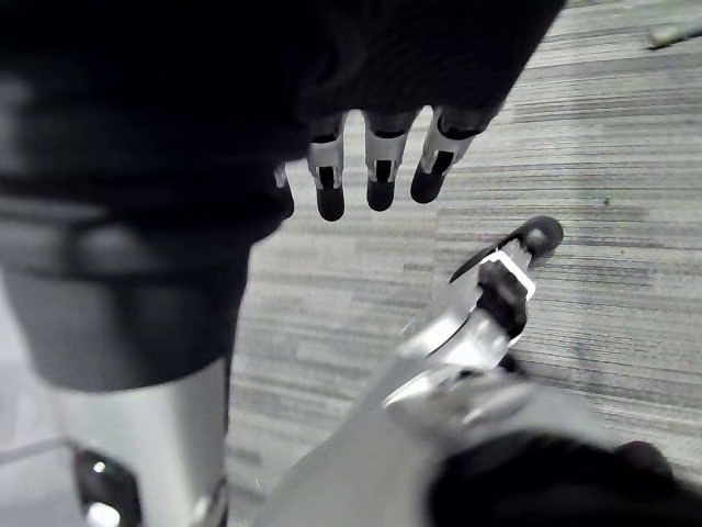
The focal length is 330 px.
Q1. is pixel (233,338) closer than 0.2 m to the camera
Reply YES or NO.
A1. YES

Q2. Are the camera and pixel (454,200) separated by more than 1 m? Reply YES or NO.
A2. NO

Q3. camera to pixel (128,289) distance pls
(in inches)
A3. About 2.5 in

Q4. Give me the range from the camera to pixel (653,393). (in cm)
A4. About 49.8 cm

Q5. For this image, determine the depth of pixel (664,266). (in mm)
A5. About 510 mm

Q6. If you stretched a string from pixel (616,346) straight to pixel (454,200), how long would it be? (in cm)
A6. About 35.4 cm

